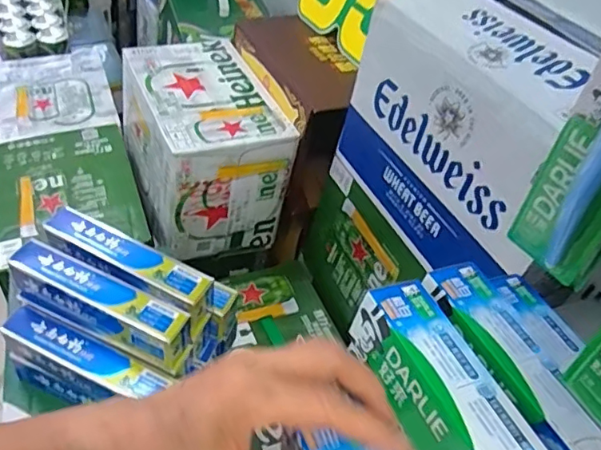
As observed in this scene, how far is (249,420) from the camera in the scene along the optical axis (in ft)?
0.80

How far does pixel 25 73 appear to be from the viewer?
1.00 metres

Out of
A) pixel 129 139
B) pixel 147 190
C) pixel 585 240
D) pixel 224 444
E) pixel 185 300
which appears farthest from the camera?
pixel 129 139

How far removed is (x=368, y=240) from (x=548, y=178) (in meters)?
0.40

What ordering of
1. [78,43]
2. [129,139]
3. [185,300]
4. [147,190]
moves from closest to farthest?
[185,300] < [147,190] < [129,139] < [78,43]

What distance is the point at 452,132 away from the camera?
51.1 centimetres

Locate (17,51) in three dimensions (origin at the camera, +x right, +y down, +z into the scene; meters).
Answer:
(-0.572, -0.353, 1.031)

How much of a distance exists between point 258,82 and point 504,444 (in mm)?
617

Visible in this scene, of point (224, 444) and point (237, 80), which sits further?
point (237, 80)

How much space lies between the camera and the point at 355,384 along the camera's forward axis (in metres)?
0.27

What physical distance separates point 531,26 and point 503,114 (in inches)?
4.56

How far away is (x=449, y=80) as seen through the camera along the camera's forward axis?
49.8cm

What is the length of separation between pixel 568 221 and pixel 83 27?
54.44 inches

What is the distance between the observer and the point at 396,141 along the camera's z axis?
0.59 metres

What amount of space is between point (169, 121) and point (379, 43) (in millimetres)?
284

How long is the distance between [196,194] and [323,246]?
20.4 cm

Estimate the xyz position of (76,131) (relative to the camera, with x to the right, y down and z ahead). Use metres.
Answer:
(-0.371, -0.155, 0.859)

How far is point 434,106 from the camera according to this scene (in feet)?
1.71

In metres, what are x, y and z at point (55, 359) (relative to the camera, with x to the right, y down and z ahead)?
(-0.229, 0.126, 0.489)

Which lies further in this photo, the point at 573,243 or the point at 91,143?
the point at 91,143

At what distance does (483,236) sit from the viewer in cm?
50.4

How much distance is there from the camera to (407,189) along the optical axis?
59.2cm

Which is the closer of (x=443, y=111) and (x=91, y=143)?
(x=443, y=111)
